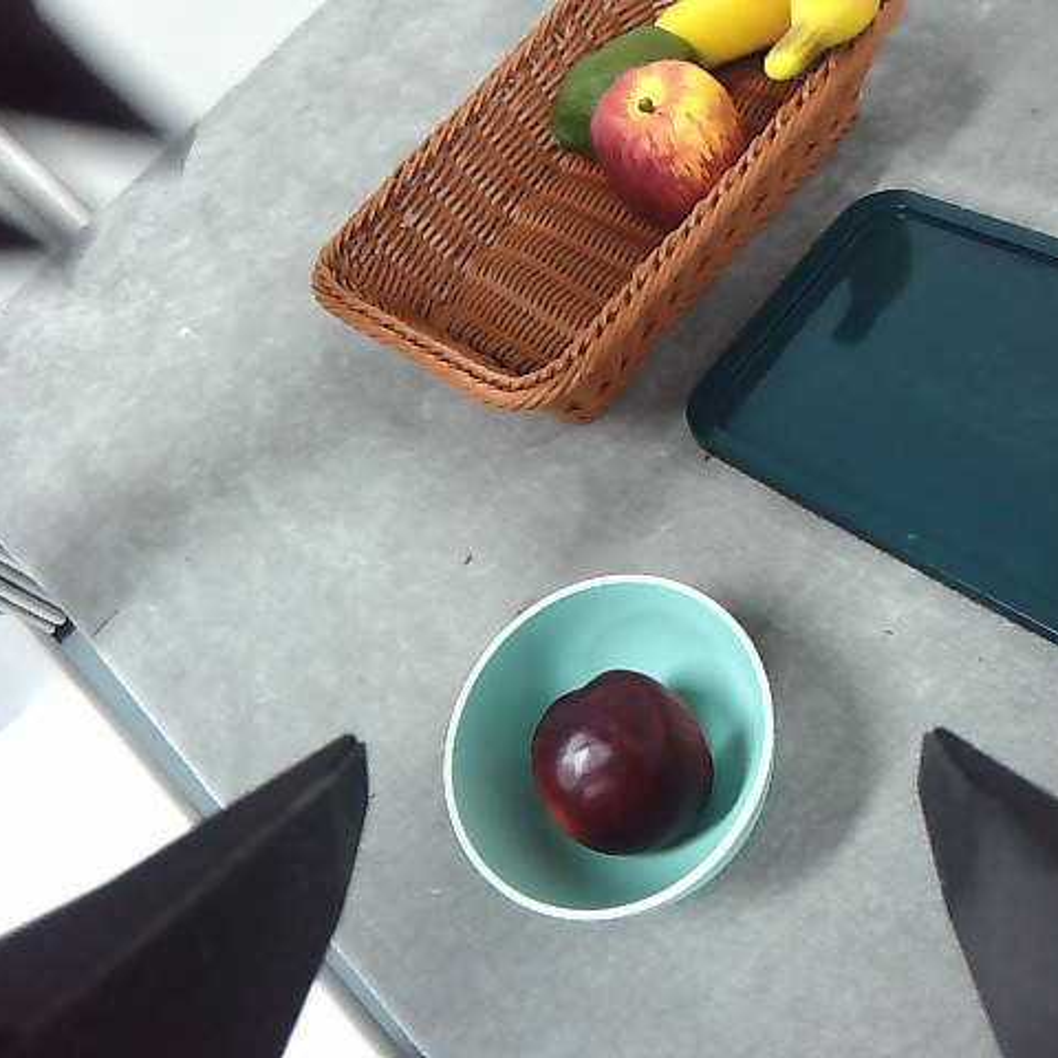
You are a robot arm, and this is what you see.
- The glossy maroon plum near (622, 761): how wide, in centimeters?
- Approx. 6.0 cm.
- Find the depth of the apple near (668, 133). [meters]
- Approx. 0.458 m.
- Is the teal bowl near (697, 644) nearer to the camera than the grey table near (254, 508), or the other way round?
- The teal bowl.
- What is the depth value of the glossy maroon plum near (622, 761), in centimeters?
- Approx. 31.2 cm.
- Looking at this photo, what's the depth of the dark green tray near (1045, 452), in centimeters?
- Approx. 39.4 cm.
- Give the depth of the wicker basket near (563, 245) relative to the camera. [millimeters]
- Approx. 544 mm.
